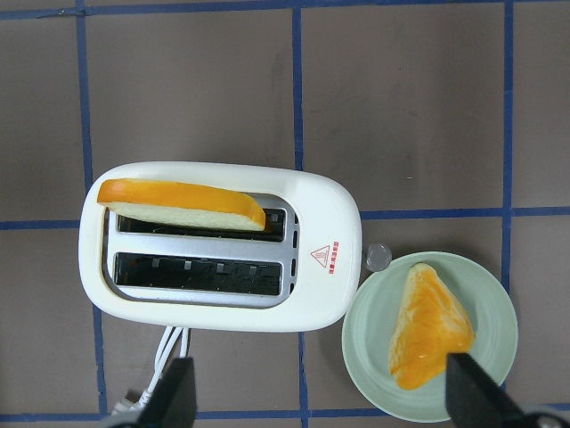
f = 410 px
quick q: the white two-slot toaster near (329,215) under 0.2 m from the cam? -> Nope
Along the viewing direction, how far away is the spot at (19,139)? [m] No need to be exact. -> 0.48 m
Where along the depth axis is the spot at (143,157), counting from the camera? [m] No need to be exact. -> 0.48 m
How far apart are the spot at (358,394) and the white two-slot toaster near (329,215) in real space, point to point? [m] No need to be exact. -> 0.29 m
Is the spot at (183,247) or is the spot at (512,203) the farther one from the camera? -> The spot at (512,203)
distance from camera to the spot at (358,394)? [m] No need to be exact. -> 0.50 m
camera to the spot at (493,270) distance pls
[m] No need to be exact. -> 0.49 m
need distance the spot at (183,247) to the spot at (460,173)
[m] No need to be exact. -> 0.33 m
